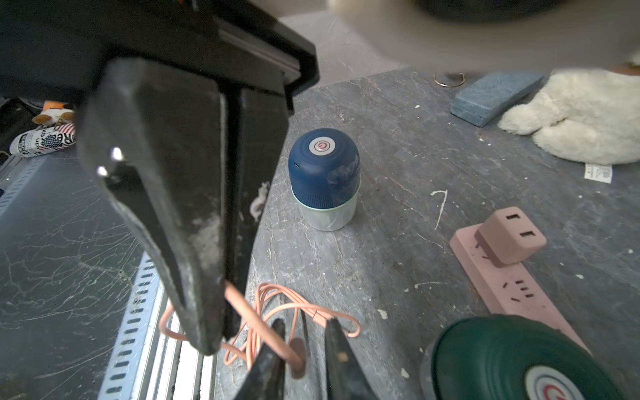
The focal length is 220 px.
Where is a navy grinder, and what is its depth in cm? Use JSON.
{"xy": [323, 166], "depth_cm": 23.5}
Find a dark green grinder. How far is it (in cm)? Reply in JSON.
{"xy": [502, 363], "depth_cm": 12.9}
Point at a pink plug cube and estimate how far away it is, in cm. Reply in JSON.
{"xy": [509, 238], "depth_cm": 20.9}
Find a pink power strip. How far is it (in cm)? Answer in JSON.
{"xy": [512, 287], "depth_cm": 22.2}
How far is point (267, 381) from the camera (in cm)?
6.1
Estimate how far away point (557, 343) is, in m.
0.130
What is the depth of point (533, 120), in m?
0.334
